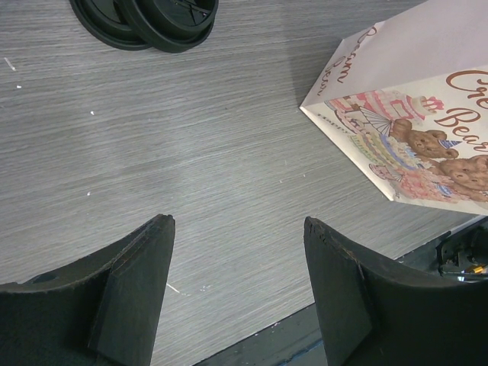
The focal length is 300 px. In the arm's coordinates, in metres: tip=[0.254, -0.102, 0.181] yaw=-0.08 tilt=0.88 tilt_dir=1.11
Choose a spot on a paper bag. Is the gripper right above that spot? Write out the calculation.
Paper bag: pixel (399, 97)
Going straight down, the gripper lands at: (170, 190)
Offset right in the image ≈ 0.164 m
Offset up in the image ≈ 0.082 m
Image right, in the arm's axes = (cos(yaw), sin(yaw)) = (cos(-0.08), sin(-0.08)) = (0.997, -0.080)
Image up, in the arm's axes = (-sin(yaw), cos(yaw)) = (0.080, 0.997)
Move = offset right * image right + offset up * image up = 0.164 * (0.997, -0.080) + 0.082 * (0.080, 0.997) = (0.170, 0.069) m
New position = tip + move = (0.254, -0.102) + (0.170, 0.069) = (0.424, -0.033) m
Distance to move = sqrt(0.170^2 + 0.069^2) = 0.183 m
Lined up (within 0.02 m)? 0.183 >= 0.02, so no
